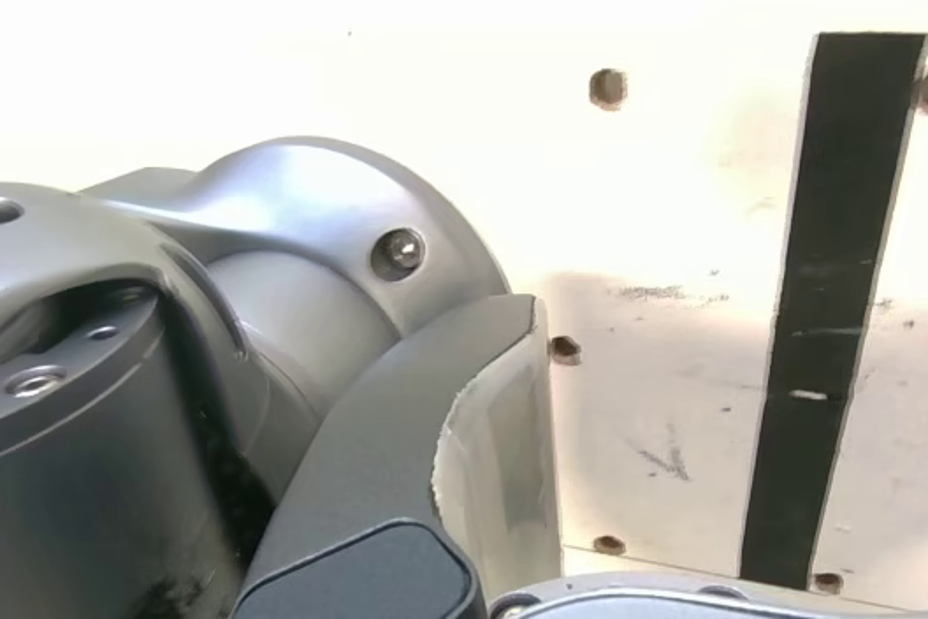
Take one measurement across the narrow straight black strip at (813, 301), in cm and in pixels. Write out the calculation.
Real span: about 2.1 cm
Edges: (780, 294), (869, 313)
Span in the image = sqrt((869 - 780)^2 + (313 - 294)^2) = 91 px
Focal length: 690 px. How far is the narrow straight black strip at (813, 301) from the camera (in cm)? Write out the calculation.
Depth = focal length * real span / span in the image = 690 * 2.1 / 91 = 15.9 cm
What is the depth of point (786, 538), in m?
0.20
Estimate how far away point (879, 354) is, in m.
0.16
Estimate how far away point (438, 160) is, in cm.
16.8
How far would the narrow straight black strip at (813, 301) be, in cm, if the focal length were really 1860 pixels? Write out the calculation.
Depth = focal length * real span / span in the image = 1860 * 2.1 / 91 = 42.9 cm
